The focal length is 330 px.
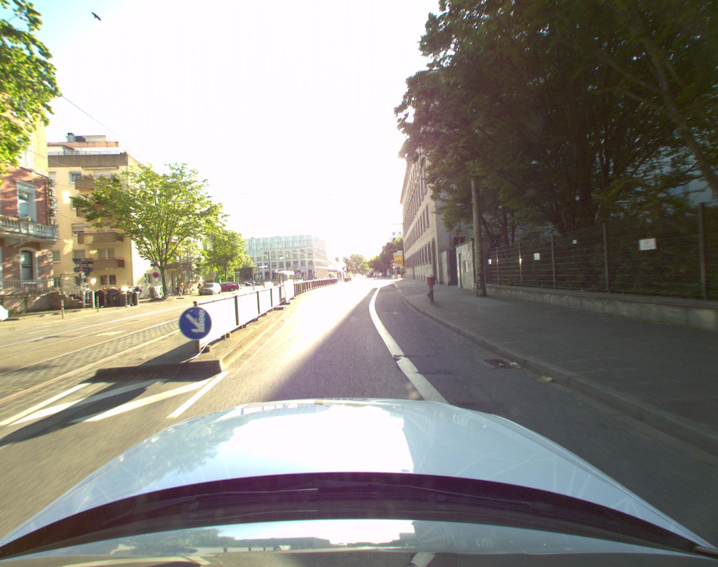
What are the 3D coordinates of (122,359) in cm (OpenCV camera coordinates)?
(-420, 132, 553)

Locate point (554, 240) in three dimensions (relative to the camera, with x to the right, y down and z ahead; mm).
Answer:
(6941, -1546, 12140)

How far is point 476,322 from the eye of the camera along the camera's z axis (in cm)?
906

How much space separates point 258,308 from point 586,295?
9838 mm

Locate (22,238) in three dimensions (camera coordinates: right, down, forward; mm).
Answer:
(-20659, -2709, 18519)

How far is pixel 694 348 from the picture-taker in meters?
5.32

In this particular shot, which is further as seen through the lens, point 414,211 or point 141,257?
point 414,211

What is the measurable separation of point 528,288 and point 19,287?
2864 centimetres

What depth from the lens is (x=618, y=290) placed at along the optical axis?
945 centimetres

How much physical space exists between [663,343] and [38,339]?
1486 cm

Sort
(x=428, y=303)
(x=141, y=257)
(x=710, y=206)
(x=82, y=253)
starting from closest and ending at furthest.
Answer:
(x=710, y=206) < (x=428, y=303) < (x=141, y=257) < (x=82, y=253)

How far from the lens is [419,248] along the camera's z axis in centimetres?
4874

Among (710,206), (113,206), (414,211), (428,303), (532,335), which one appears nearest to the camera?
(532,335)

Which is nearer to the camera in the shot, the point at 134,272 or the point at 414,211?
the point at 134,272

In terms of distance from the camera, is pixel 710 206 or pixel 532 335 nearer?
pixel 532 335

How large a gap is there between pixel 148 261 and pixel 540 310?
4066 cm

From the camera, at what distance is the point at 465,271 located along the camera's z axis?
22955 millimetres

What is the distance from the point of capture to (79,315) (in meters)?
17.0

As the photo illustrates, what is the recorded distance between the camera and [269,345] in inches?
285

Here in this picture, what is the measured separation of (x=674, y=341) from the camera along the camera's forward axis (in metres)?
5.81

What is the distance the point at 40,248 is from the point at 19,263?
187cm

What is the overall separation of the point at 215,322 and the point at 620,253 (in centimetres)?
1046

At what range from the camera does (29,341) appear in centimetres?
883
